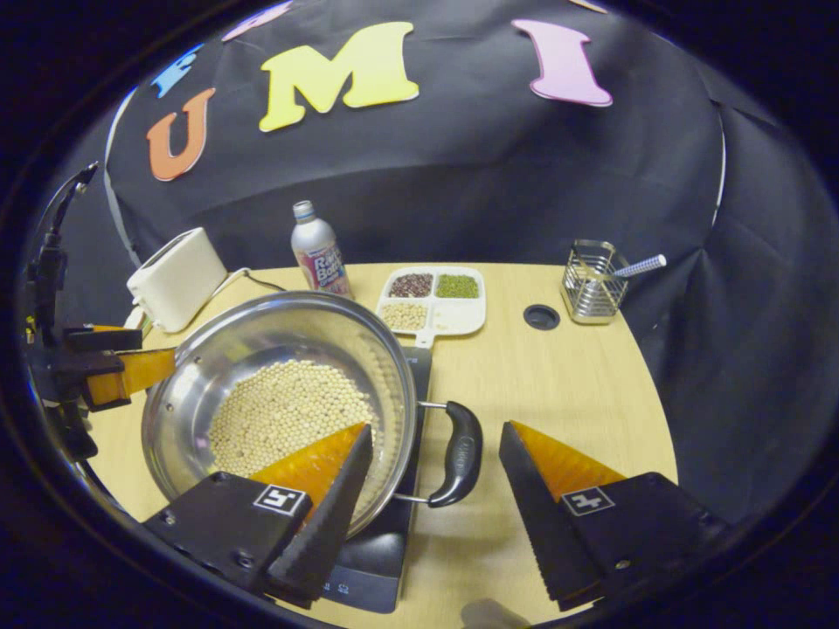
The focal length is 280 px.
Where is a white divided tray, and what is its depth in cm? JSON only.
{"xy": [433, 301], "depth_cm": 40.0}
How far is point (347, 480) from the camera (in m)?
0.093
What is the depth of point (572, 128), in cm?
35.0
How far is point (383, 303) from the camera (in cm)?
41.4
